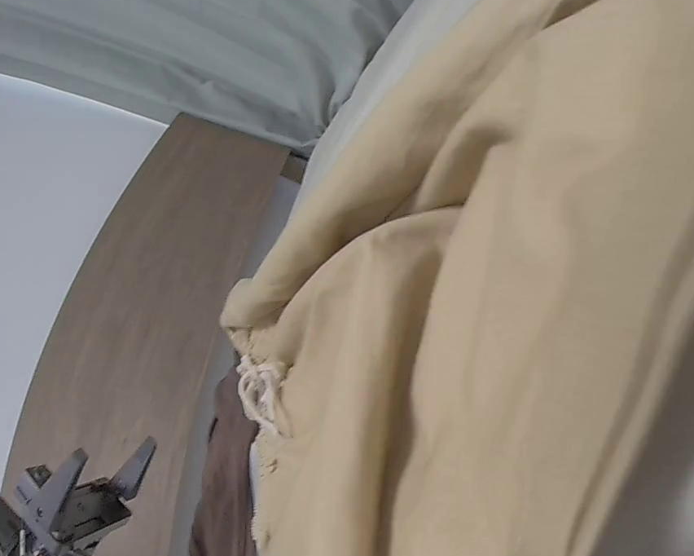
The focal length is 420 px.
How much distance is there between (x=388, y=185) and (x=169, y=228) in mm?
1145

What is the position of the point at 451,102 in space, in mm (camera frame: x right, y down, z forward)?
(31, -59, 137)

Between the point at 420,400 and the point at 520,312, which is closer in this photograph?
the point at 520,312

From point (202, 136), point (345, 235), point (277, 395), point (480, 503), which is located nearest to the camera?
point (480, 503)

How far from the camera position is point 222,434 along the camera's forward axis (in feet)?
1.720

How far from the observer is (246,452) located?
413 millimetres

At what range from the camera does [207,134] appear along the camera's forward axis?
4.591ft

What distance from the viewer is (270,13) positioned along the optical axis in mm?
1146

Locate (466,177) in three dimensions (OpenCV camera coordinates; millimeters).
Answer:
(39, -35, 143)

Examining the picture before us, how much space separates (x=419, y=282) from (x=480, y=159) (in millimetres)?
50

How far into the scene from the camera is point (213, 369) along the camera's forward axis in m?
1.035

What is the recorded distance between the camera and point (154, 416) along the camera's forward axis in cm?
93.1

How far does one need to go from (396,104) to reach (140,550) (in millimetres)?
963

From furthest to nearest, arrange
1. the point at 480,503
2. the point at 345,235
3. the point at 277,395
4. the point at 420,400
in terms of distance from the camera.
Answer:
the point at 277,395 → the point at 345,235 → the point at 420,400 → the point at 480,503

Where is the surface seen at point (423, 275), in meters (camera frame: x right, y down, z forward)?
(0.028, -0.001, 0.160)

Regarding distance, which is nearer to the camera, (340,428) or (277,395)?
(340,428)

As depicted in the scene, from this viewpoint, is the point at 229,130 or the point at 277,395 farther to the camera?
the point at 229,130

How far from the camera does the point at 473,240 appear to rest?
0.130 meters

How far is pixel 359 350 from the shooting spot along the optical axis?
16.3 cm

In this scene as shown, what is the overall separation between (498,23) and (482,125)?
1.25 inches

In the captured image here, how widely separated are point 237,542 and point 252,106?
4.248 feet

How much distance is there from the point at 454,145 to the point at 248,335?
0.977 feet

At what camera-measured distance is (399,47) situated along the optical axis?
695 mm
